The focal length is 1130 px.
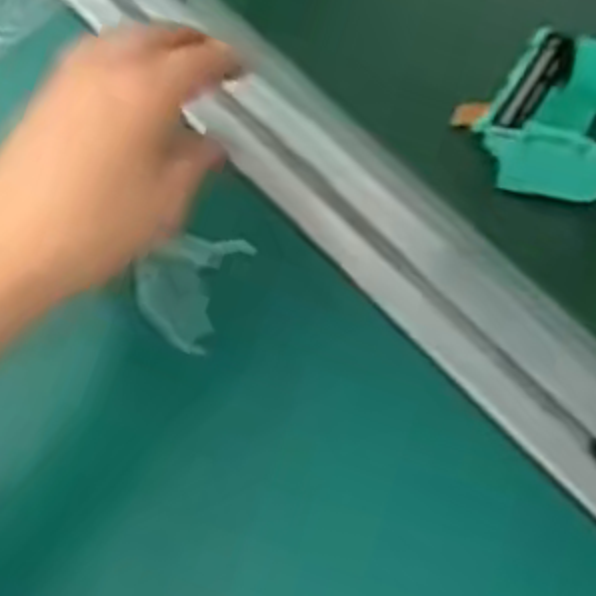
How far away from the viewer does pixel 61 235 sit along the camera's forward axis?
1.255 ft

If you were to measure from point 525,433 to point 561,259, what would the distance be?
0.274 ft

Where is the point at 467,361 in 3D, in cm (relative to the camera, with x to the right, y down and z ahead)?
(7.1, 2.6, 47.8)

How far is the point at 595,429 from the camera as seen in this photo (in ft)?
1.51

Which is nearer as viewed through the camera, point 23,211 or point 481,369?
point 23,211

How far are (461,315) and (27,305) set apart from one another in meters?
0.19

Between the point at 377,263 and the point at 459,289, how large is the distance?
3.7 centimetres

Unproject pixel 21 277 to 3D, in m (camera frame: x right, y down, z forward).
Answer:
(-0.093, -0.007, 0.379)

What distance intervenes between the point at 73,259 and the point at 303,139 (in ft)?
0.55

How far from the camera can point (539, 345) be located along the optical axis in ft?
1.56

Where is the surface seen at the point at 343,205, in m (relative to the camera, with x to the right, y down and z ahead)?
(0.020, -0.041, 0.506)

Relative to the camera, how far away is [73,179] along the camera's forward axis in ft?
1.26

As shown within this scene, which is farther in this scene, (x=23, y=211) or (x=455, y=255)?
(x=455, y=255)

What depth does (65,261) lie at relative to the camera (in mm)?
384

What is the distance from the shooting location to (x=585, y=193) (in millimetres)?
478

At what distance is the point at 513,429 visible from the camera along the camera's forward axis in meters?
0.47

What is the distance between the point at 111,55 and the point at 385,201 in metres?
0.15

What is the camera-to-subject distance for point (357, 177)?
0.52 meters

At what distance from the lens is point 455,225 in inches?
20.12

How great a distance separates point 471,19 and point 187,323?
41.2 cm

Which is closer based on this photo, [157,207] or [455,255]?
[157,207]
